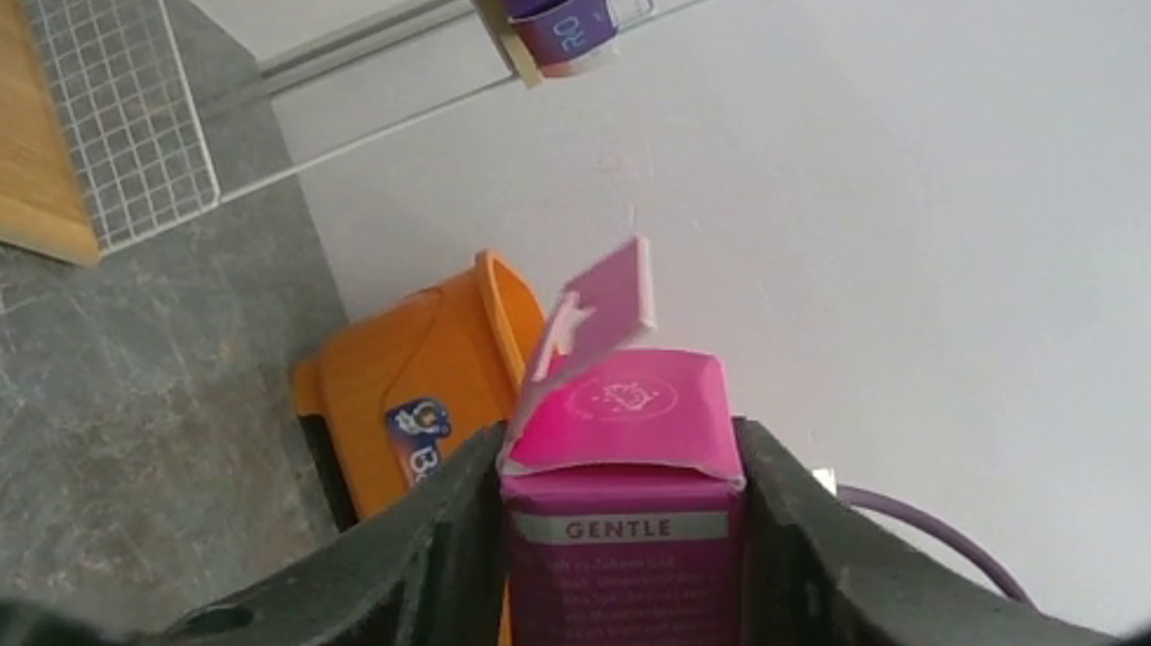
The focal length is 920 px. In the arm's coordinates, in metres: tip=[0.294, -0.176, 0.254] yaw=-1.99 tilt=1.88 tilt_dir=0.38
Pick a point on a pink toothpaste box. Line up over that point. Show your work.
Pink toothpaste box: pixel (623, 480)
Where the gripper would land: left of the image
Gap right in the image: about -0.001 m
Gap up in the image: about -0.033 m
Image right, in the arm's axes = (cos(yaw), sin(yaw)) = (cos(-1.99), sin(-1.99)) = (-0.407, -0.913)
Image up, in the arm's axes = (-sin(yaw), cos(yaw)) = (0.913, -0.407)
Move = gap right * image right + gap up * image up = -0.001 * (-0.407, -0.913) + (-0.033) * (0.913, -0.407) = (-0.030, 0.014) m
New position = tip + move = (0.294, -0.176) + (-0.030, 0.014) = (0.264, -0.162) m
Length of the move = sqrt((-0.030)^2 + 0.014^2) = 0.033 m
Lined up already (within 0.02 m)? 0.033 >= 0.02, so no
